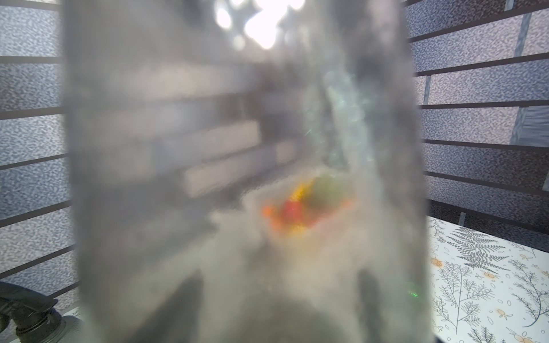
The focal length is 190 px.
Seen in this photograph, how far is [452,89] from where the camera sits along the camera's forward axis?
49.4cm

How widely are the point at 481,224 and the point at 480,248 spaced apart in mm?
140

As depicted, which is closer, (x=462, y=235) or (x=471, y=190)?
(x=462, y=235)

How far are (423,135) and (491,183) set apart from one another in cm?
18.9

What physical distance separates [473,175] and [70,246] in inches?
39.16

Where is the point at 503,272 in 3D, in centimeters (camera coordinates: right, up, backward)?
(44.0, -18.6, -37.4)

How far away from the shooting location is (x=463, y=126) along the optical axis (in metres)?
0.497

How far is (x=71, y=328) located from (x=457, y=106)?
2.721ft

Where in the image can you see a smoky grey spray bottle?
(237, 149)

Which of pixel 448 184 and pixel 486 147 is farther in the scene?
pixel 448 184

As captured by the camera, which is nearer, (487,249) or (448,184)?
(487,249)

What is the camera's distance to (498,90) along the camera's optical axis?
1.437 ft

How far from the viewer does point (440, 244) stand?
453 millimetres

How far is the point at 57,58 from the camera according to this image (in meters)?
0.385

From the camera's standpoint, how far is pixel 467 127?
49.4 cm

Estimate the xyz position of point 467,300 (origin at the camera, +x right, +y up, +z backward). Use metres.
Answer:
(0.332, -0.213, -0.335)

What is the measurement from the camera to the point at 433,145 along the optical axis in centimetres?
55.5

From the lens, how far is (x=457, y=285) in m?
0.362
